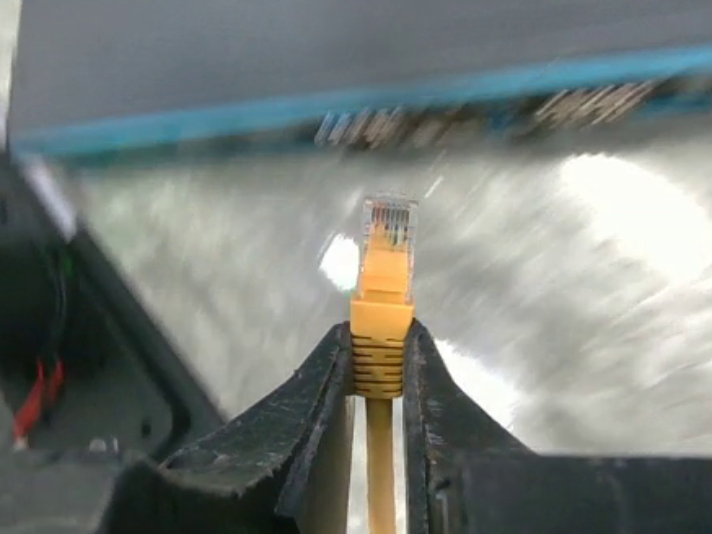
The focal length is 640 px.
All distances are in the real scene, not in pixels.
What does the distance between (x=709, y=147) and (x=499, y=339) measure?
10.0cm

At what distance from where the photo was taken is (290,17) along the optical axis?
0.24 meters

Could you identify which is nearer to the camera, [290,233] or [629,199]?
[629,199]

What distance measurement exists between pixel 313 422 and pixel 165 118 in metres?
0.20

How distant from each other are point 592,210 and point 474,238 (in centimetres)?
4.4

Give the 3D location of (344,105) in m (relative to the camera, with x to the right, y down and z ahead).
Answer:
(-0.004, -0.057, 0.224)

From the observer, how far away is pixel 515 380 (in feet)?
0.75

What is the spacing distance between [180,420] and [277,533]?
0.770 ft

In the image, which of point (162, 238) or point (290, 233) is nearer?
point (290, 233)

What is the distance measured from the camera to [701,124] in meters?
0.21

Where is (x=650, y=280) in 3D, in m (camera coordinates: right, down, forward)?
(0.102, 0.005, 0.215)

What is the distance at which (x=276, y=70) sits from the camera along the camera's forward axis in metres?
0.24

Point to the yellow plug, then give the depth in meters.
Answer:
(385, 282), 0.135 meters

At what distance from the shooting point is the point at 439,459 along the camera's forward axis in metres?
0.07

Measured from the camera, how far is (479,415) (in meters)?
0.09

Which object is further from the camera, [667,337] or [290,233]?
[290,233]

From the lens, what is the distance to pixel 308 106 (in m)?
0.23

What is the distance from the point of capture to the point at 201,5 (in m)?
0.26
